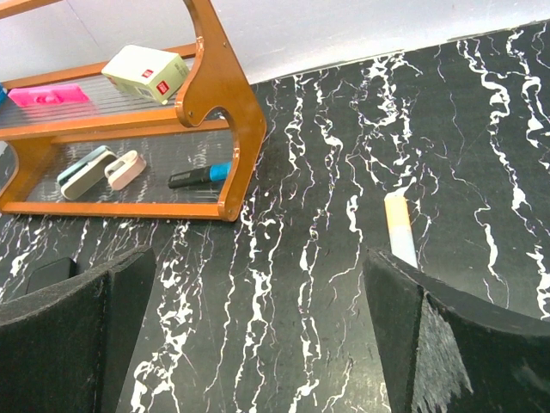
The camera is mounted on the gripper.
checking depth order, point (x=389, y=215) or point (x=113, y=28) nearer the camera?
Point (x=389, y=215).

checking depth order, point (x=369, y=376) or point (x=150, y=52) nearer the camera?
Point (x=369, y=376).

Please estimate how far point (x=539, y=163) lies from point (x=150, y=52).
About 18.4 inches.

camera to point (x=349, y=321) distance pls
About 15.0 inches.

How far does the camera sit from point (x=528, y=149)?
About 16.6 inches.

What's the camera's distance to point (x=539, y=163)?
About 16.1 inches.

